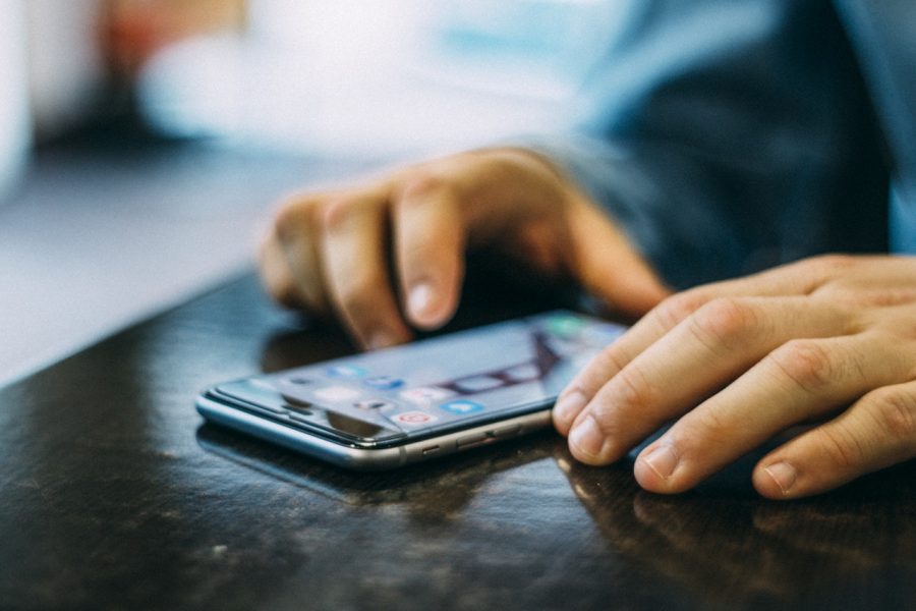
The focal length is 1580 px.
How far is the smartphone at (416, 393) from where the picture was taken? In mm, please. 461 mm
